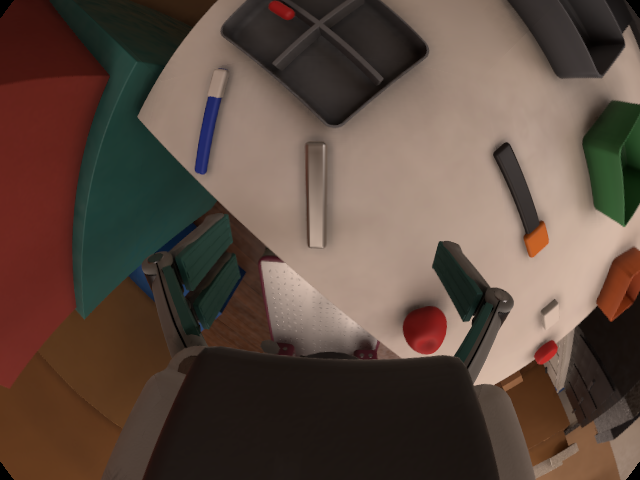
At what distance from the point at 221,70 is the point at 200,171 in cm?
9.2

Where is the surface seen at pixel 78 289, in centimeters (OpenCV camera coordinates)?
(-50.0, 10.3, 29.2)

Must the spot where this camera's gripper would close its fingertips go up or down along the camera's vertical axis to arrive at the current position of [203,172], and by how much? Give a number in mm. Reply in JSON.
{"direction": "up", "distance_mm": 67}

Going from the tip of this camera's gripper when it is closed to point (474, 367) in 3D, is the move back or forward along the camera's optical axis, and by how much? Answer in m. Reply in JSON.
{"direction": "back", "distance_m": 0.077}

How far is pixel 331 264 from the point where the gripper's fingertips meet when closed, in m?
0.096

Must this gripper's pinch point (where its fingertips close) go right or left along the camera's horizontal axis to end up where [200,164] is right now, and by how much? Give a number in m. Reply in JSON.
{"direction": "left", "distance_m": 0.115}

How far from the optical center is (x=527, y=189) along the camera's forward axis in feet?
0.522

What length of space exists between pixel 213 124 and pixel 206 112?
1.3 centimetres

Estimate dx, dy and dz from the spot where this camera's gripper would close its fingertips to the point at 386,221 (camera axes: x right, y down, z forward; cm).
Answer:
(5.0, -2.3, 6.8)

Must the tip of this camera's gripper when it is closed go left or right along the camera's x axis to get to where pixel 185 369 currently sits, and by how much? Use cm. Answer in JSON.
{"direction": "left", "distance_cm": 3.8}

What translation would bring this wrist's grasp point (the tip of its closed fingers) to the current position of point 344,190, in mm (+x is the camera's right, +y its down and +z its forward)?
(12, -48, 60)

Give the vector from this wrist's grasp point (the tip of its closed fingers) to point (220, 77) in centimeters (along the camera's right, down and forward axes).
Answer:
(-8.9, -13.8, 1.4)

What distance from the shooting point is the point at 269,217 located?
21.0 centimetres

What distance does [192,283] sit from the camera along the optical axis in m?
0.091

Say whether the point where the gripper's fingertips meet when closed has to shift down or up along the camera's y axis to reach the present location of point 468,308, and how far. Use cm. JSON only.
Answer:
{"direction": "down", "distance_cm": 2.4}

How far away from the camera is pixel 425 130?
0.161 m

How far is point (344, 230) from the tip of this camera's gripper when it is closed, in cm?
7.9

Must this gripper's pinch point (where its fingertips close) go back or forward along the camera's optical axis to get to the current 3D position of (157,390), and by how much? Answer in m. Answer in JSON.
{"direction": "back", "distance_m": 0.100}

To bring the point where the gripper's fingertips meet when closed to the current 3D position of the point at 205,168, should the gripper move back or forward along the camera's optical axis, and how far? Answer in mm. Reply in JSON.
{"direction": "forward", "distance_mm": 55}
